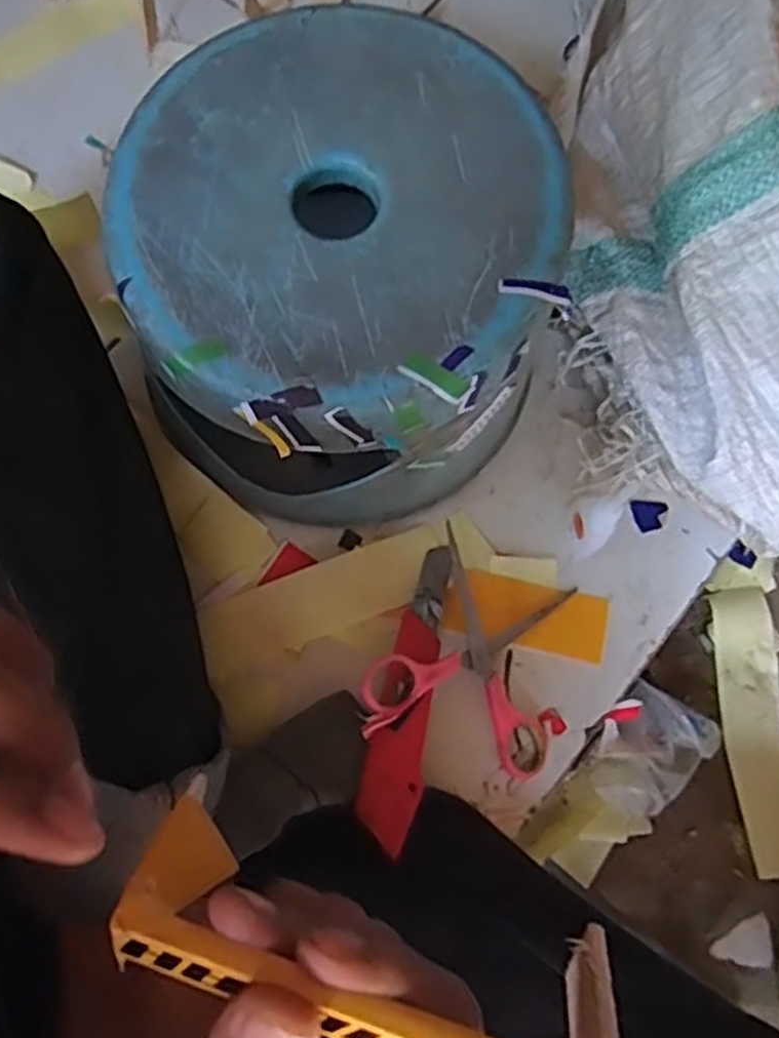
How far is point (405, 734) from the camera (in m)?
0.464
